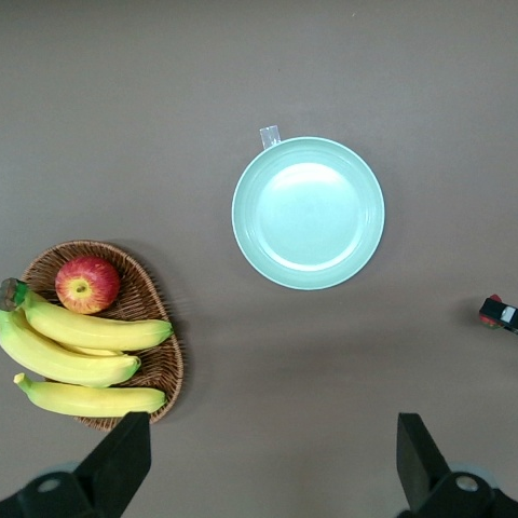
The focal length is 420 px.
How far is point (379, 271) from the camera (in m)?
0.57
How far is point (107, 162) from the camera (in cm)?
56.9
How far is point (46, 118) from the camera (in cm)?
56.5
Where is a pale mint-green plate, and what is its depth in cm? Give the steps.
Position in the image: (309, 202)
Opposite edges: (254, 159), (362, 267)
Size in pixels = √((362 - 254)² + (267 - 159)²) = 153 px
Physical size ≈ 19.8 cm
Distance from the camera = focal length × physical size / size in pixels = 420 × 19.8 / 153 = 54.4 cm
